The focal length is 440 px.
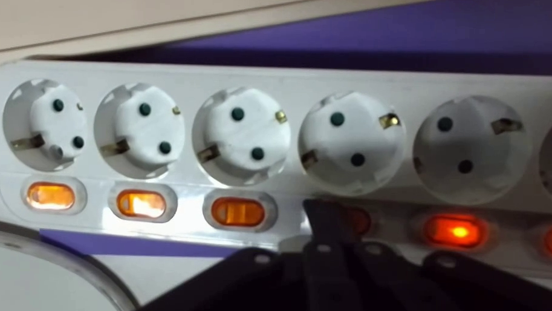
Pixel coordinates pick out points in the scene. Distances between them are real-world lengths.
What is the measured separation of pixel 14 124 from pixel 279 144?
11.7 cm

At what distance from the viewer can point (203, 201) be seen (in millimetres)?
180

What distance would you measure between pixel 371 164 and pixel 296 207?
0.036 meters

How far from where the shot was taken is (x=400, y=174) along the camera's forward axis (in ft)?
0.552

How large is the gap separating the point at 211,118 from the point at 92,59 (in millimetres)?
65

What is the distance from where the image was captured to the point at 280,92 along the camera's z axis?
6.66 inches

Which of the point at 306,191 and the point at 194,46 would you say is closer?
the point at 306,191

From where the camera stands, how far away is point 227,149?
7.52 inches

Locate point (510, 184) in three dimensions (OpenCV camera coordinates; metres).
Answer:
(0.084, 0.011, 0.166)

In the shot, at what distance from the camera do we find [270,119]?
18.7 cm

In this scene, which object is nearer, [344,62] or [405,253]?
[405,253]

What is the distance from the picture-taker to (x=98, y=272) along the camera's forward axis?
0.741ft

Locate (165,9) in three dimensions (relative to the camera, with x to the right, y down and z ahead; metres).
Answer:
(-0.051, -0.068, 0.207)

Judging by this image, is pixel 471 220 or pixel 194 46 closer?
pixel 471 220

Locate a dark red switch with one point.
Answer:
(360, 221)

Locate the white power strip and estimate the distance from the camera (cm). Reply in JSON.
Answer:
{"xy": [279, 79], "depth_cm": 16.8}

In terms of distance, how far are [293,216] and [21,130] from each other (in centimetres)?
12.8

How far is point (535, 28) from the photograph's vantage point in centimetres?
19.6

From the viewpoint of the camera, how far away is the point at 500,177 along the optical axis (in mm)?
171
